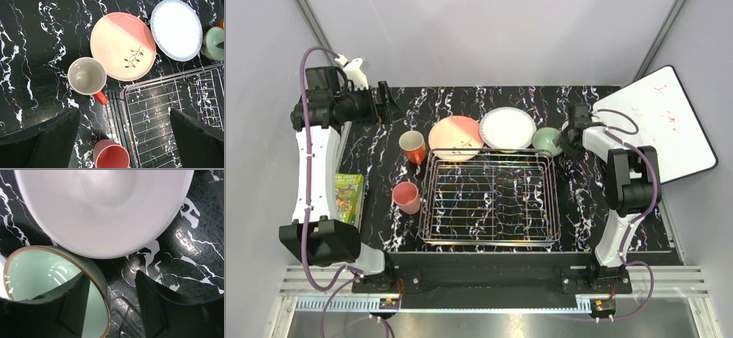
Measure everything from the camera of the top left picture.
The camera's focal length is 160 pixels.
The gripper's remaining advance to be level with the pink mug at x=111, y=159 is 4.1 cm.
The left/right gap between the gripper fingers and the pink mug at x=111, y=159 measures 4.1 cm to the left.
